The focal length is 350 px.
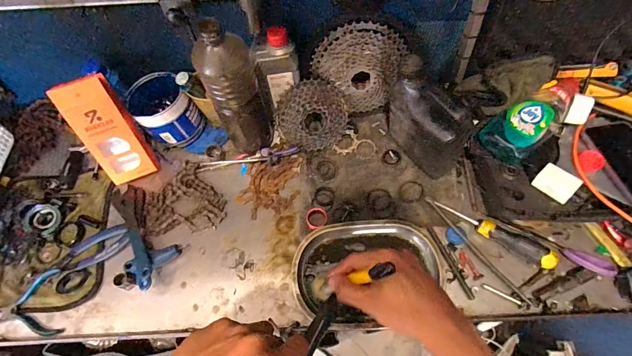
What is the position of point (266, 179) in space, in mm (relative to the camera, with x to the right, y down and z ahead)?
(-87, 3, 609)

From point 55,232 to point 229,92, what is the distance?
15.88 inches

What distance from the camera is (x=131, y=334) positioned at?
0.512m

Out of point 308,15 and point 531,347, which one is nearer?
point 308,15

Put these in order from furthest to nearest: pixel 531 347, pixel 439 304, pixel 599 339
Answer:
pixel 531 347, pixel 599 339, pixel 439 304

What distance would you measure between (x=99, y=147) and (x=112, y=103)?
0.087 meters

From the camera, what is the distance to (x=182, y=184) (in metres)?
0.600

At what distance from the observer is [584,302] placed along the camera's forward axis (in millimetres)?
499

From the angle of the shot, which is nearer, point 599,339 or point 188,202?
point 188,202

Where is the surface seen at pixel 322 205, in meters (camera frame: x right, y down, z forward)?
(0.012, 0.047, 0.581)

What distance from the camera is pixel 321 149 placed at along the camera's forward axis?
625mm

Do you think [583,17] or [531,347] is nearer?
[583,17]

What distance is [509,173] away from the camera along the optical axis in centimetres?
52.1

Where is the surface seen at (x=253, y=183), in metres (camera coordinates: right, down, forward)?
(-0.110, 0.009, 0.606)

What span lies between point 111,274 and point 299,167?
34.9cm

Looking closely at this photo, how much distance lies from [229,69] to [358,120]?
0.926 ft

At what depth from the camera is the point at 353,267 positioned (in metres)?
0.401

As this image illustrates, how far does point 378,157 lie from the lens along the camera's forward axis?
24.38 inches

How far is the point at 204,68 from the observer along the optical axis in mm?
435

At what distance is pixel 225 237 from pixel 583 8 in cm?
64.6

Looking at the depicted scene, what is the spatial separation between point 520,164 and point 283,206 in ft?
1.229

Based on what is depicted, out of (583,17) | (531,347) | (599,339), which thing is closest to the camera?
(583,17)

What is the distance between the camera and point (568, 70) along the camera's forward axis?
1.835ft
